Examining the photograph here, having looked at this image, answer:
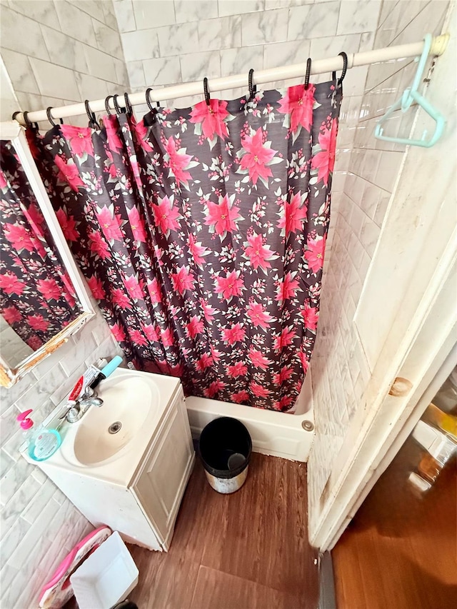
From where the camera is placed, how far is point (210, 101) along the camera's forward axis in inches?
30.1

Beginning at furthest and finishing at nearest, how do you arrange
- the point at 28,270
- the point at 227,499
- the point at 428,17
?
the point at 227,499, the point at 28,270, the point at 428,17

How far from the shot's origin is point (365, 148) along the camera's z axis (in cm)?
111

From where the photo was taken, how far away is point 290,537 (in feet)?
4.14

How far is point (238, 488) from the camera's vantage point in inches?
55.4

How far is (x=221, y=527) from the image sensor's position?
1303 millimetres

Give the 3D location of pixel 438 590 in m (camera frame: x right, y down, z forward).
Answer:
(0.65, 0.88, 0.81)

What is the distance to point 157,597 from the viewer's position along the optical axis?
1131mm

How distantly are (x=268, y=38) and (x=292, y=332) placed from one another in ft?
4.56

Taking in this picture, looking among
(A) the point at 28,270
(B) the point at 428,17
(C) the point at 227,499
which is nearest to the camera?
(B) the point at 428,17

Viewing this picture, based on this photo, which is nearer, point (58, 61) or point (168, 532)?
point (58, 61)

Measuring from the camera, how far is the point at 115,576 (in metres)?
1.14

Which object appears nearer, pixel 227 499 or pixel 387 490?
pixel 387 490

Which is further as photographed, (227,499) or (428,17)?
(227,499)

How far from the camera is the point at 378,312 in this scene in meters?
0.74

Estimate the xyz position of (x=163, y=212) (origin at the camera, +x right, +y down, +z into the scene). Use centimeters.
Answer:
(-25, -36, 101)

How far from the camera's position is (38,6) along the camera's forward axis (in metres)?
0.91

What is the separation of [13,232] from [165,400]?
0.84 m

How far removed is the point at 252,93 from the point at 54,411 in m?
1.32

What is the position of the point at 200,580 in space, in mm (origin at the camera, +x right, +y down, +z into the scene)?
(-126, 1233, 1162)

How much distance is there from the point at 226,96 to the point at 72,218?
1.04 metres

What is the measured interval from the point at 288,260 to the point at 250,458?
4.00 ft

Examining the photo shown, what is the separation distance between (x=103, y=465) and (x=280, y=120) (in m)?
1.28
